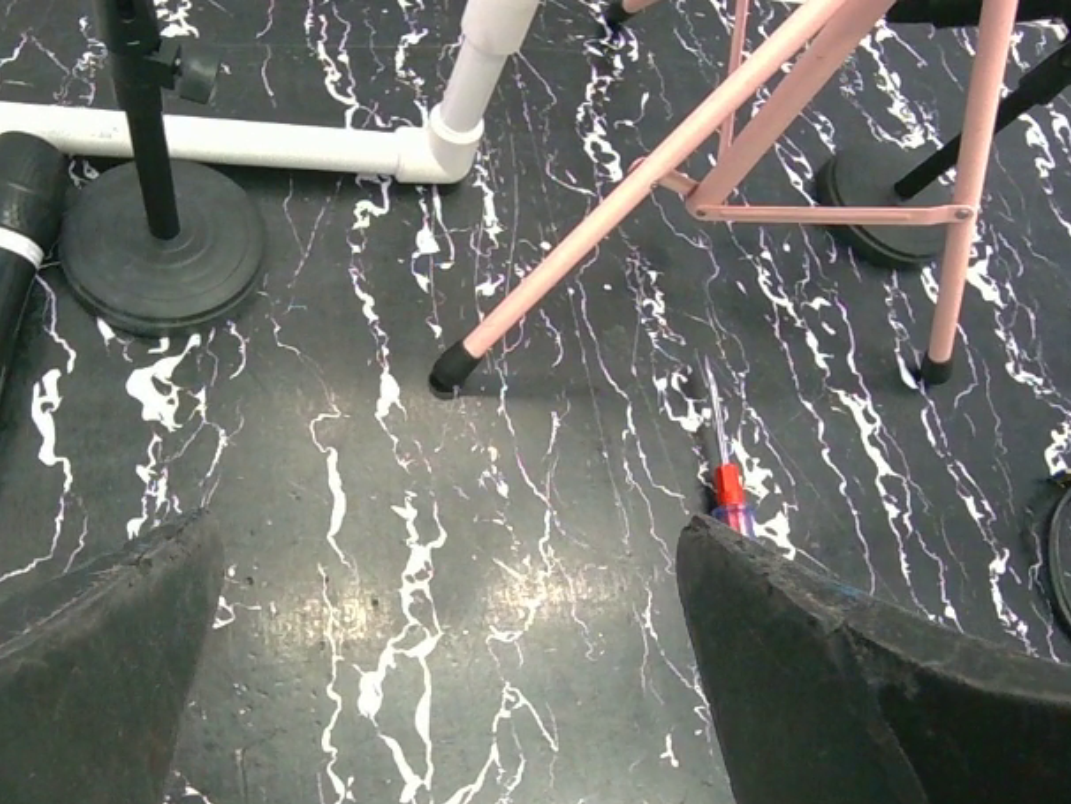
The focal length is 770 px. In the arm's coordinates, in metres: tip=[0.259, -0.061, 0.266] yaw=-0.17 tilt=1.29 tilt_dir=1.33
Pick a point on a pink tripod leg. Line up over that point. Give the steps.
Pink tripod leg: at (621, 195)
Where the gripper would land: (327, 663)
Offset right in the picture ≈ 0.116 m
Offset up in the picture ≈ 0.211 m
Picture right, in the arm's axes = (cos(yaw), sin(yaw)) = (cos(-0.17), sin(-0.17)) = (0.986, -0.169)
Picture up, in the arm's axes = (-sin(yaw), cos(yaw)) = (0.169, 0.986)
Move = offset right × picture right + offset up × picture up = 0.116 × (0.986, -0.169) + 0.211 × (0.169, 0.986) = (0.150, 0.188) m
Target = tip + move = (0.259, -0.061) + (0.150, 0.188) = (0.409, 0.127) m
Length of the move = √(0.150² + 0.188²) = 0.241 m
Lined up before moving (within 0.02 m)? 0.241 ≥ 0.02, so no
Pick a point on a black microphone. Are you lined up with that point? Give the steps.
Black microphone: at (18, 189)
Where the gripper would land: (327, 663)
Offset right in the picture ≈ -0.179 m
Offset up in the picture ≈ 0.225 m
Picture right, in the arm's axes = (cos(yaw), sin(yaw)) = (cos(-0.17), sin(-0.17)) = (0.986, -0.169)
Picture up, in the arm's axes = (-sin(yaw), cos(yaw)) = (0.169, 0.986)
Move = offset right × picture right + offset up × picture up = -0.179 × (0.986, -0.169) + 0.225 × (0.169, 0.986) = (-0.138, 0.252) m
Target = tip + move = (0.259, -0.061) + (-0.138, 0.252) = (0.121, 0.191) m
Length of the move = √((-0.138)² + 0.252²) = 0.287 m
Lined up (within 0.02 m)? 0.287 ≥ 0.02, so no
